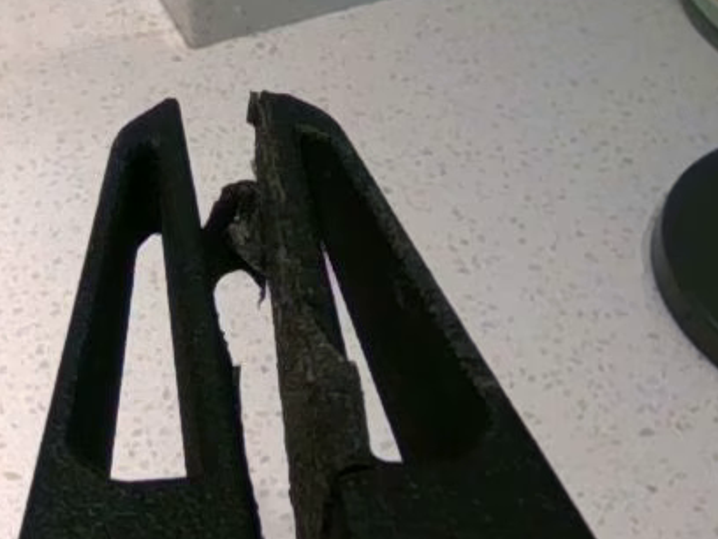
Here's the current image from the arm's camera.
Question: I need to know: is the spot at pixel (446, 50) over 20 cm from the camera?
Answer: Yes

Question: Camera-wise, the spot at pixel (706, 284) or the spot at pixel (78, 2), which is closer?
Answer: The spot at pixel (706, 284)

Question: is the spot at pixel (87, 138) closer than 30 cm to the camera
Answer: No

